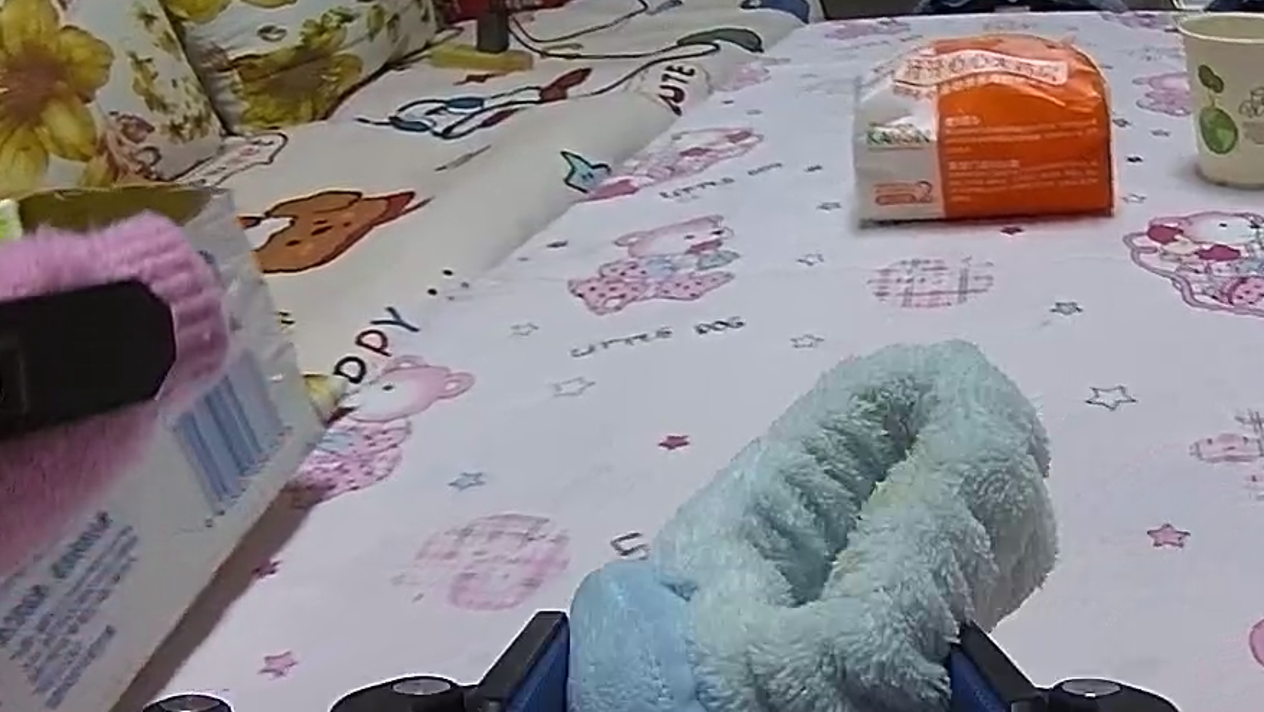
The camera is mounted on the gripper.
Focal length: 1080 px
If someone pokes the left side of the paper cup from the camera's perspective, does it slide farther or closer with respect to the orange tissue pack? Farther
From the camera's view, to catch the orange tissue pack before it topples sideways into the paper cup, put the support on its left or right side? Right
